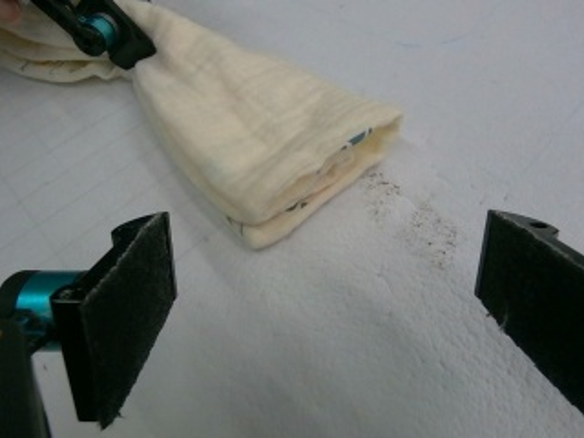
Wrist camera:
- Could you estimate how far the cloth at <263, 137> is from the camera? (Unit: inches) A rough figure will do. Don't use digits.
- six inches
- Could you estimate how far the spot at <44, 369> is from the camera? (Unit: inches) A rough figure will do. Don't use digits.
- five inches
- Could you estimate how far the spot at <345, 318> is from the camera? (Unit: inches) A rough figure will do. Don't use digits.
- five inches
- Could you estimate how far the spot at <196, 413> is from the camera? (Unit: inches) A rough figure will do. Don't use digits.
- five inches
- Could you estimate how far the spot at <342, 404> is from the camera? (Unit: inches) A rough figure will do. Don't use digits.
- five inches
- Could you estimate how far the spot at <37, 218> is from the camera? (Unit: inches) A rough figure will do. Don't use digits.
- seven inches
